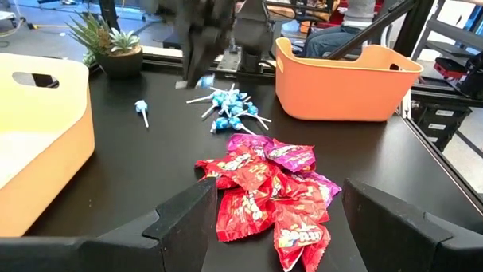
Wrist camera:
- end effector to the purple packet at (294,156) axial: 0.243 metres
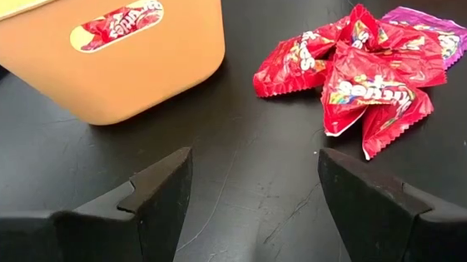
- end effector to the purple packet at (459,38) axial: 0.131 metres
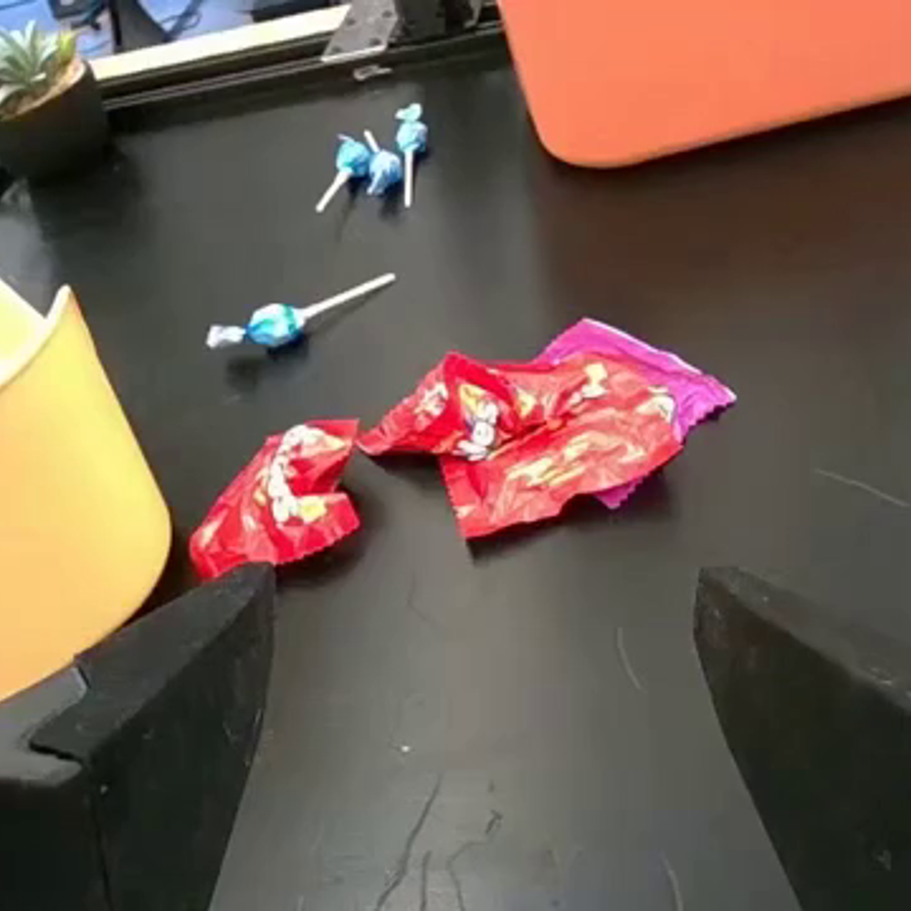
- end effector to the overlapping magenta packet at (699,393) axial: 0.208 metres
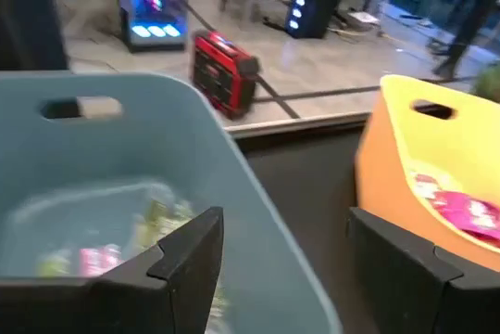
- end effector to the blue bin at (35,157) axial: 0.146 metres
